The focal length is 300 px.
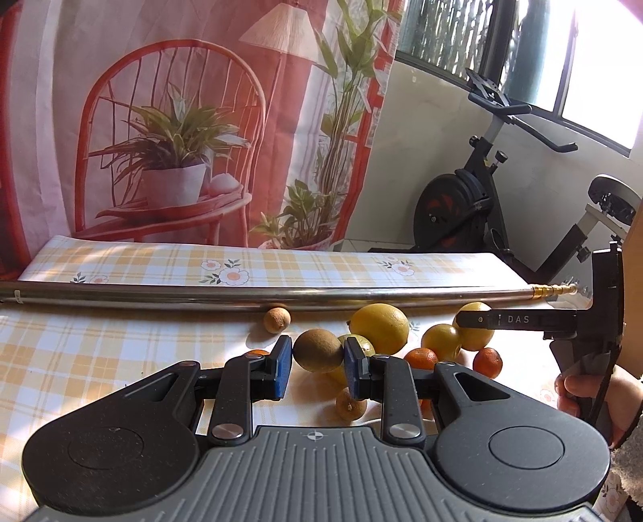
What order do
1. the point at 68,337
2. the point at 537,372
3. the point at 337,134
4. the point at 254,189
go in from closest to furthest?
the point at 68,337 → the point at 537,372 → the point at 254,189 → the point at 337,134

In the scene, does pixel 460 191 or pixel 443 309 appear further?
pixel 460 191

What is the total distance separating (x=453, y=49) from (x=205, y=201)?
1605mm

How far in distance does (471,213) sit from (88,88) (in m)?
1.27

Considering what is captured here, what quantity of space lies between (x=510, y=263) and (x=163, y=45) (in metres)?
1.05

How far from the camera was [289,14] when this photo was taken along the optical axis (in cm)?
46.8

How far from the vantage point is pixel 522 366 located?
324 millimetres

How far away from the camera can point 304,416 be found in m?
0.23

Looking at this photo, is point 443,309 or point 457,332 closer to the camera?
point 457,332

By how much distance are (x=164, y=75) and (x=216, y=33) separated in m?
0.13

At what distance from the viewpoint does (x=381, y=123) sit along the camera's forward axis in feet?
4.14

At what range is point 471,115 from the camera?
4.263ft

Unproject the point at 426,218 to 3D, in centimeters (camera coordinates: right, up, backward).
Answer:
(53.7, 25.9, -138.7)

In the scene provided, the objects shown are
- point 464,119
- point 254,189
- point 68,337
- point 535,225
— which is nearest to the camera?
point 68,337

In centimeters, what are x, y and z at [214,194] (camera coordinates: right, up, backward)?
(-22.1, 16.7, -61.6)

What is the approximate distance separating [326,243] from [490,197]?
2.295 feet

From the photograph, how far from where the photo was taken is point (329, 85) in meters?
0.69

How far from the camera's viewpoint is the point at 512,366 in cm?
32.3

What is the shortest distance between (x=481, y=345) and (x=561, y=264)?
0.75m

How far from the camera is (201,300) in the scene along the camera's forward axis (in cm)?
29.4

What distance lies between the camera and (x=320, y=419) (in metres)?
0.23

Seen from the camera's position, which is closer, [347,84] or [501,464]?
[501,464]

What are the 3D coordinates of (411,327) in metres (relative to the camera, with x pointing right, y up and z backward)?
(0.119, -0.070, -0.359)
